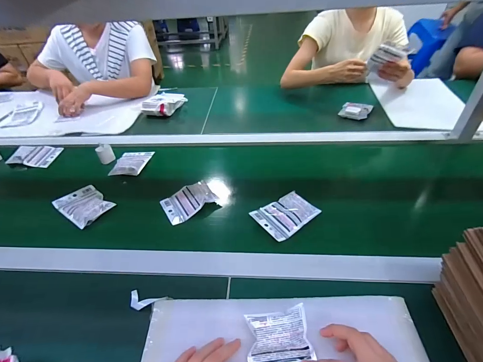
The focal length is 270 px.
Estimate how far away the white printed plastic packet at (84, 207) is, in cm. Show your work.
Edges: (52, 202), (116, 205)
Real size ≈ 15.8 cm
Apparent size = √((116 − 52)² + (205 − 202)²) = 64 px
Distance = focal length × real size ÷ apparent size = 270 × 15.8 ÷ 64 = 66.7 cm
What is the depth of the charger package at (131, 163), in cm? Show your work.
Edges: (108, 175), (154, 151)
Real size ≈ 15.3 cm
Apparent size = √((154 − 108)² + (175 − 151)²) = 52 px
Distance = focal length × real size ÷ apparent size = 270 × 15.3 ÷ 52 = 79.4 cm
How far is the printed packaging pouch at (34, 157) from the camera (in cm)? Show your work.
Edges: (5, 163), (63, 148)
Real size ≈ 18.9 cm
Apparent size = √((63 − 5)² + (163 − 148)²) = 60 px
Distance = focal length × real size ÷ apparent size = 270 × 18.9 ÷ 60 = 85.0 cm
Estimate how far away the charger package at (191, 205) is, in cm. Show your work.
Edges: (166, 216), (210, 189)
Real size ≈ 12.8 cm
Apparent size = √((210 − 166)² + (216 − 189)²) = 52 px
Distance = focal length × real size ÷ apparent size = 270 × 12.8 ÷ 52 = 66.5 cm
